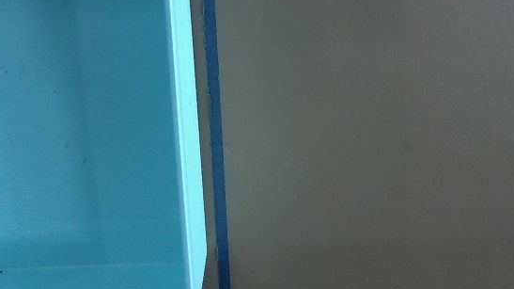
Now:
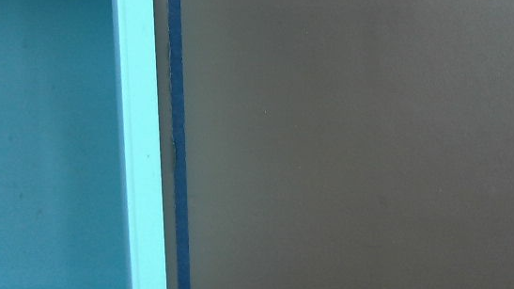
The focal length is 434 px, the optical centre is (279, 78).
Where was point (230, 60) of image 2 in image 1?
[261, 14]
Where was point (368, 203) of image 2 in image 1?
[394, 149]
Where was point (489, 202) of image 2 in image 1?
[509, 147]
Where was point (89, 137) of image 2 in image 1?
[129, 90]
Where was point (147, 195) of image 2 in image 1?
[190, 138]
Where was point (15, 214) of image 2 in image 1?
[62, 163]
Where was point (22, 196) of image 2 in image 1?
[67, 147]
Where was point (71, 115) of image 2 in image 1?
[112, 69]
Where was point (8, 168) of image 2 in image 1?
[54, 120]
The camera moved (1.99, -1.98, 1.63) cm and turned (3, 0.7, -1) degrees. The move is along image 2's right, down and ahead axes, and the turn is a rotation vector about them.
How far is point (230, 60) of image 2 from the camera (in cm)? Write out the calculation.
In image 1: (261, 14)
Lens distortion: small
With the camera's turn undone = (261, 14) rotated by (-3, -0.7, 1) degrees = (257, 37)
Shift in x = 257 − 230 = 27 px
Pixels from centre = 257 − 279 = -22 px
Depth = (focal length × move right − pixels from centre × move ahead) / shift = (434 × 1.99 − (-22) × 1.63) / 27 = (863.66 − (-35.86)) / 27 = 899.52 / 27 = 33.3 cm
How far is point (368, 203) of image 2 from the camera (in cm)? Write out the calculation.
In image 1: (394, 149)
Lens distortion: small
With the camera's turn undone = (394, 149) rotated by (-3, -0.7, 1) degrees = (388, 174)
Shift in y = 174 − 203 = -29 px
Pixels from centre = 174 − 78 = 96 px
Depth = (focal length × move down − pixels from centre × move ahead) / shift = (434 × (-1.98) − 96 × 1.63) / (-29) = (-859.32 − 156.48) / (-29) = -1015.8 / (-29) = 35.0 cm
